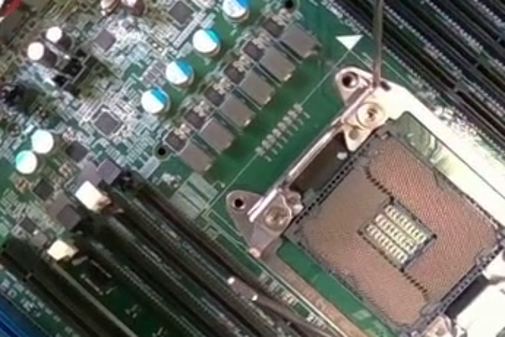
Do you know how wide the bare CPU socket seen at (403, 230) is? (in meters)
0.064 meters
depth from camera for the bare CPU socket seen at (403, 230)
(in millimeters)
199 millimeters
